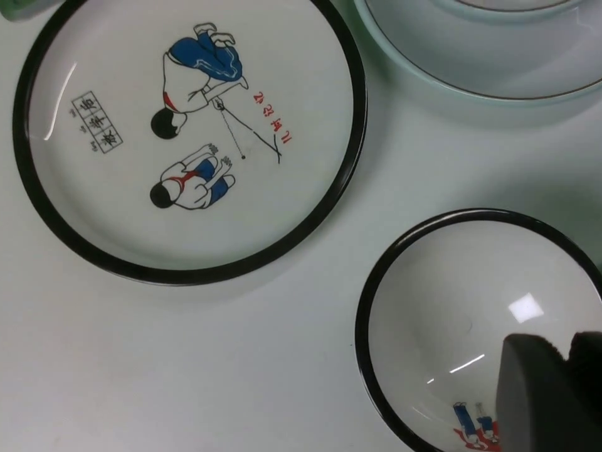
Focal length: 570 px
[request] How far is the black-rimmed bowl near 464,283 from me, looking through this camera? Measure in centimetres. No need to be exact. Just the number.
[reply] 28
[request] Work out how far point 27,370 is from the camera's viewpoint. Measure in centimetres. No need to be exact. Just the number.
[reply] 31
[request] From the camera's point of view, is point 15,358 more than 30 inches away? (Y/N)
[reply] N
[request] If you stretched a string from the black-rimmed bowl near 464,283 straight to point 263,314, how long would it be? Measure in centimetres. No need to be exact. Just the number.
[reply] 11
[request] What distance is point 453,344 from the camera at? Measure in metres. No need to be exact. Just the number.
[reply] 0.28
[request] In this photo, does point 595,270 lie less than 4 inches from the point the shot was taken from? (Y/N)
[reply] N
